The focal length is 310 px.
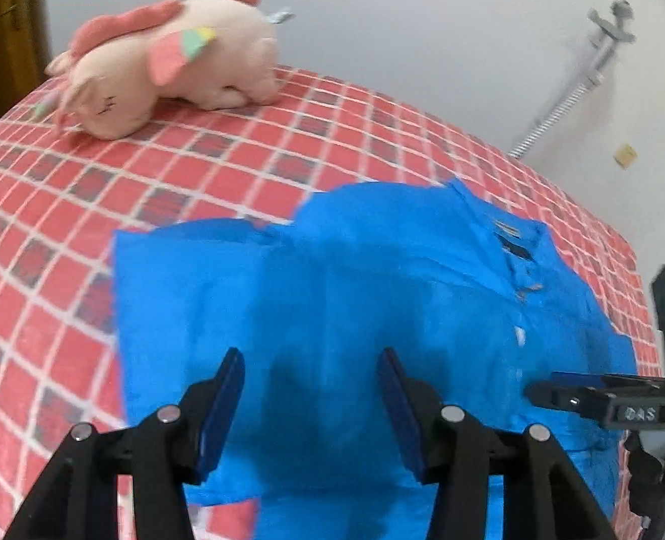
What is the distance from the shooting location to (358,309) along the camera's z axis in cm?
18.8

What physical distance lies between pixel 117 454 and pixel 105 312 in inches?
6.54

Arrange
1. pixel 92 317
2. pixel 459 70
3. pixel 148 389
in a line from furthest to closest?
pixel 459 70 → pixel 92 317 → pixel 148 389

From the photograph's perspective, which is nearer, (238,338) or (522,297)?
(238,338)

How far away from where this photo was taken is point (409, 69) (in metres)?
0.722

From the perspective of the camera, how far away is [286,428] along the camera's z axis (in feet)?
0.488

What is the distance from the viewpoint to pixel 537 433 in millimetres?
64

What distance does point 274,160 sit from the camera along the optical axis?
0.312m

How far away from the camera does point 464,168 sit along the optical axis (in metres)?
0.422

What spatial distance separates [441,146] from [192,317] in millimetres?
431

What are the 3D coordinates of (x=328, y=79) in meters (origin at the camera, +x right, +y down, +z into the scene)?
(-0.001, -0.336, 0.473)

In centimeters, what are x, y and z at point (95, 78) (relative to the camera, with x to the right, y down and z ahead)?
(-22.5, -19.2, 19.1)

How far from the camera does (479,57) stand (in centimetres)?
63.8

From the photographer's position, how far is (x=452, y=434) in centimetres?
6.9

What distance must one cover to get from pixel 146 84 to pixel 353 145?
0.256m

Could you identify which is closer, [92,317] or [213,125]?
[92,317]

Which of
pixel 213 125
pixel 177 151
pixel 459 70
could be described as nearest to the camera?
pixel 177 151

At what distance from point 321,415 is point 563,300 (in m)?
0.341

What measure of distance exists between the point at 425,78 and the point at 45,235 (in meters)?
0.911

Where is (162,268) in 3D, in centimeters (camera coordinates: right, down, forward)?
(-10.7, -0.2, 17.5)

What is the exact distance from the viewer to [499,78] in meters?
0.664

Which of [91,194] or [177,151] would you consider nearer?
[91,194]

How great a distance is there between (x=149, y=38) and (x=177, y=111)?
117 millimetres
